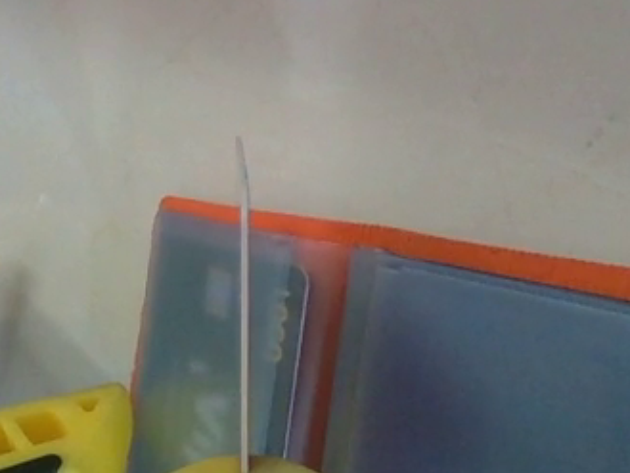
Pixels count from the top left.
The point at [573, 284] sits 4.9 inches from the camera.
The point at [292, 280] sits 6.4 inches from the camera.
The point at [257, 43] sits 7.2 inches from the camera.
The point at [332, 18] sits 6.5 inches from the camera.
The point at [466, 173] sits 5.5 inches from the camera.
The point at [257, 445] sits 6.5 inches from the camera.
